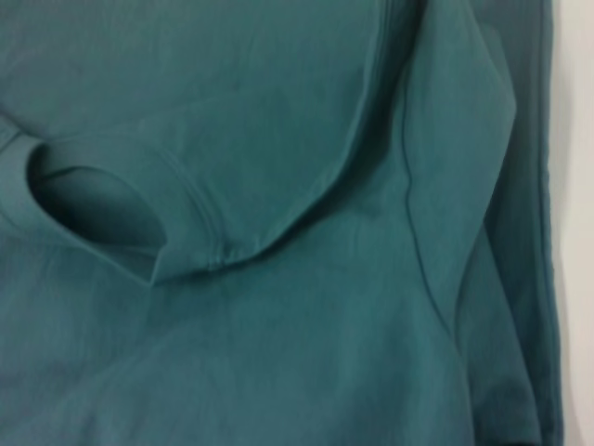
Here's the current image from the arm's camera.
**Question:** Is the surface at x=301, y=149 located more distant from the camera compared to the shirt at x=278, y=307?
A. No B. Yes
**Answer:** B. Yes

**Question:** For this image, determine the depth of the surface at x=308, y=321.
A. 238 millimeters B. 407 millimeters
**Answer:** A. 238 millimeters

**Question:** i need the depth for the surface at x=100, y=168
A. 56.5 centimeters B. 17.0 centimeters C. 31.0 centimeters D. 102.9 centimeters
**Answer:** C. 31.0 centimeters

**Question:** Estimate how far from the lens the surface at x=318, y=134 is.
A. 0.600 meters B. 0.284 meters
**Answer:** B. 0.284 meters

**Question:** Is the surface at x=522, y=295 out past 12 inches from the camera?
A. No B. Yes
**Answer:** A. No

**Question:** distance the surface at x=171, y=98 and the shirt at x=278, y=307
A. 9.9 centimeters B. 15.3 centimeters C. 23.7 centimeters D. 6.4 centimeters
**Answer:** B. 15.3 centimeters

